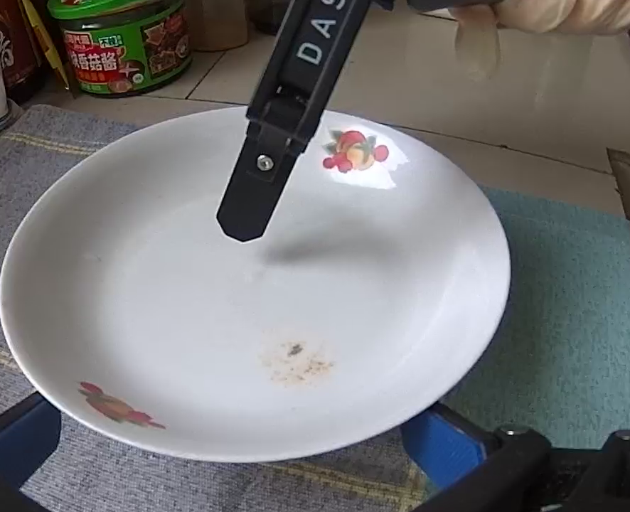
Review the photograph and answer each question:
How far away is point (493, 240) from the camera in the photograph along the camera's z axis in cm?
16.7

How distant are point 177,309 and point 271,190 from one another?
0.051 meters

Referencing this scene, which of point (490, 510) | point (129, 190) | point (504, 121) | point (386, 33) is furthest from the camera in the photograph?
point (386, 33)

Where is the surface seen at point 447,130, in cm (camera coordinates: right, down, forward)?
(8.8, -8.1, 33.3)

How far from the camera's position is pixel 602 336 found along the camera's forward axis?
223mm

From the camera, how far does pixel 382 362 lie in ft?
0.538

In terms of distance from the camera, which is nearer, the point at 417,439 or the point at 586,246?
the point at 417,439

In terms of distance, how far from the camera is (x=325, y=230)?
0.204 metres

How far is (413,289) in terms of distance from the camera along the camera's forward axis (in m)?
0.183

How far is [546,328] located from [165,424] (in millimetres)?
173

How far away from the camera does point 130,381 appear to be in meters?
0.150

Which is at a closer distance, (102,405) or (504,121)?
(102,405)

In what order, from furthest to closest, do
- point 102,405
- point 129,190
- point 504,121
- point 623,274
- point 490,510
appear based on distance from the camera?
point 504,121 → point 623,274 → point 129,190 → point 102,405 → point 490,510

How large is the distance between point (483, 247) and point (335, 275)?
5.4cm

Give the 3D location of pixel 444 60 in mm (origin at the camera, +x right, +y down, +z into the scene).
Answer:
(109, -158, 403)

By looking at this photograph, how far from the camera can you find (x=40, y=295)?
0.156m

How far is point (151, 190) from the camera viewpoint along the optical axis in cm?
20.4

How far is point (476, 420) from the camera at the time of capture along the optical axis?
0.195 metres

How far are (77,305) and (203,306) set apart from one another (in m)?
0.043

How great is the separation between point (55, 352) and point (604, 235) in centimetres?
27.4

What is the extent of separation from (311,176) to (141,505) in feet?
0.478

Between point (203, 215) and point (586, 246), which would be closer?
point (203, 215)

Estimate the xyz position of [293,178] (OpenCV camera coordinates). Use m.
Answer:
(-0.009, -0.032, 0.220)
